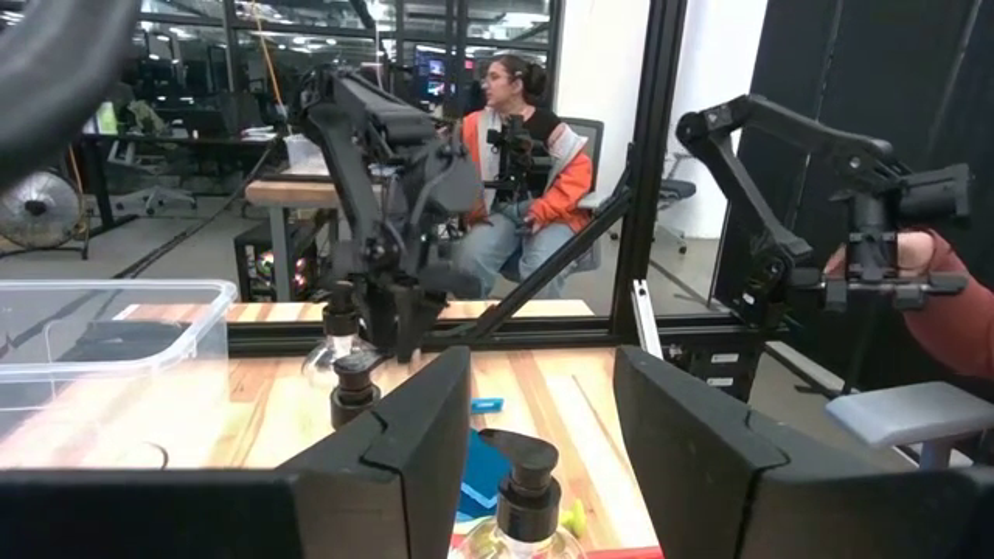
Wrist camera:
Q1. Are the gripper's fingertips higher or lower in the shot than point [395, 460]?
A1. higher

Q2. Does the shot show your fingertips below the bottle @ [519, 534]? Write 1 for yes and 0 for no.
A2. 0

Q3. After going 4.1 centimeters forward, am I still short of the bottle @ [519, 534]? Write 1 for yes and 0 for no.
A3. 1

